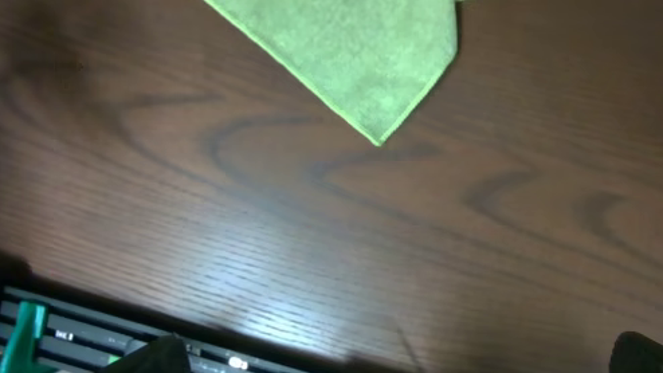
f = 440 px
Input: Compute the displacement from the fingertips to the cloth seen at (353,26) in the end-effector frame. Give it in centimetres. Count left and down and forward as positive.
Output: [3.6, -5.8, 32.4]
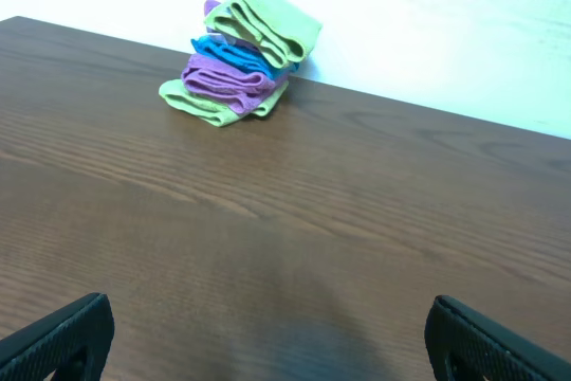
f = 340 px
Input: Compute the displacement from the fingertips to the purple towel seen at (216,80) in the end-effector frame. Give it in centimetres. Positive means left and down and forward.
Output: [6.4, -0.7, 37.9]
